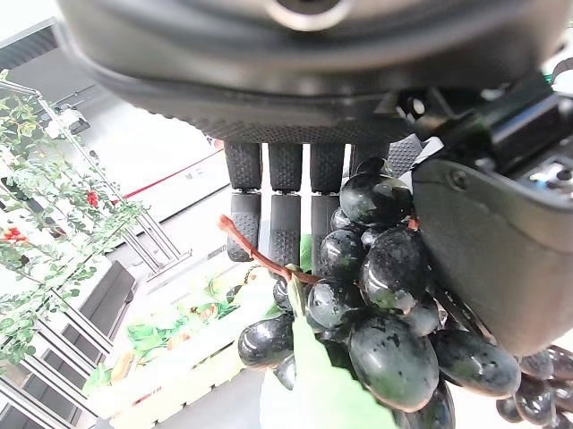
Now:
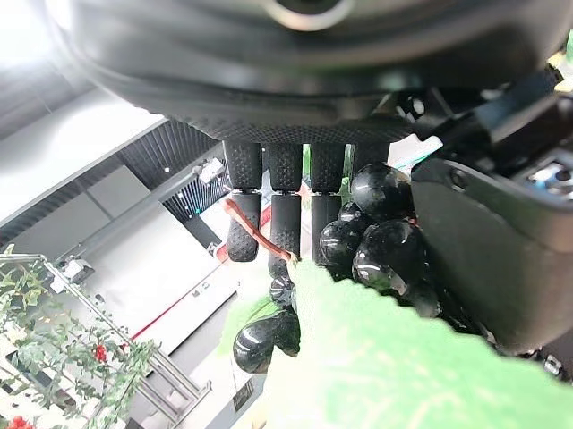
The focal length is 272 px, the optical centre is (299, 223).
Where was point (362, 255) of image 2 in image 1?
moved
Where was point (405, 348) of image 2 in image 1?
out of view
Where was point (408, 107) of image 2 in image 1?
on the gripper
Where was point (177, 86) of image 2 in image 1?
on the gripper
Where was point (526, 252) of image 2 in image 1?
on the gripper
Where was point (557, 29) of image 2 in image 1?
on the gripper
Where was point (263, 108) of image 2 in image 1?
on the gripper
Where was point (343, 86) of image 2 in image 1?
on the gripper
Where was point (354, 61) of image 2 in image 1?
on the gripper
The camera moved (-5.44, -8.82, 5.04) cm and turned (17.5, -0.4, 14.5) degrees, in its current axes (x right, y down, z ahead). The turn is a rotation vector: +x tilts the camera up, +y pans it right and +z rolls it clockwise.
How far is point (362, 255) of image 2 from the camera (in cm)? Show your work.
In image 1: it moved, so can't triangulate
Estimated depth ≈ 8.9 cm
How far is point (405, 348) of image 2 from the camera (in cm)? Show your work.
In image 1: out of view, so can't triangulate
Estimated depth ≈ 7.5 cm
